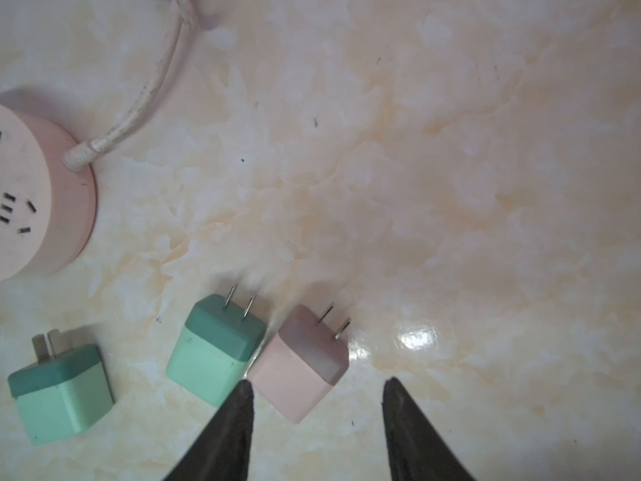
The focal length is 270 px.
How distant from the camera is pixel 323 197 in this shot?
0.543 ft

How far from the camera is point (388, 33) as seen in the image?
6.25 inches

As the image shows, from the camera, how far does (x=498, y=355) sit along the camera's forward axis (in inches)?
6.39

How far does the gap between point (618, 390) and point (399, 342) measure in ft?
0.415

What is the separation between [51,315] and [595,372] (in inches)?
13.73

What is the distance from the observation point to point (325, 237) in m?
0.167

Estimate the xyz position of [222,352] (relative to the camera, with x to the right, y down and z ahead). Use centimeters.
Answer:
(-5.4, 5.8, 14.7)

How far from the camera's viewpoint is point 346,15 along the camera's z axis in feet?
0.525

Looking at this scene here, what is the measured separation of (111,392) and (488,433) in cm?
24.8

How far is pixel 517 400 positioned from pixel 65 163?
29.9 cm

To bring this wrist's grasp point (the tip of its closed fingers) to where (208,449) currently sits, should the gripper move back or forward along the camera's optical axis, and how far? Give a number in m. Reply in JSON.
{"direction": "back", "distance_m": 0.030}

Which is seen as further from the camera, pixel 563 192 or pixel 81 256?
pixel 81 256

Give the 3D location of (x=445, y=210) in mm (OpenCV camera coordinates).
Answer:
(74, -17, 161)

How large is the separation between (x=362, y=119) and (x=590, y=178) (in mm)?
132

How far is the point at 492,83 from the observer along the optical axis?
15.6 centimetres

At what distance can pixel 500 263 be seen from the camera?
16.0cm

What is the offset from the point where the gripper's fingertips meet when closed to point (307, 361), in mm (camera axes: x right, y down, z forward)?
(-5, 6, 41)

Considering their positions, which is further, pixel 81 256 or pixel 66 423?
pixel 81 256

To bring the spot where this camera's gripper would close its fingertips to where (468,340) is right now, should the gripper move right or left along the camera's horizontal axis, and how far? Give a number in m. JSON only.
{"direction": "right", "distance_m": 0.090}

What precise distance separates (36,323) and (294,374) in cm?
19.2

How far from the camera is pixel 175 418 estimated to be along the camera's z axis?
17.9 centimetres

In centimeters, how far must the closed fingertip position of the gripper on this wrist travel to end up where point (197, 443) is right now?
4.1

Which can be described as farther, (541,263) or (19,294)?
(19,294)

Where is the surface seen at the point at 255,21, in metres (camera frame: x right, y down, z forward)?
(-0.040, -0.124, 0.164)

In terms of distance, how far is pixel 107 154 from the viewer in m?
0.173
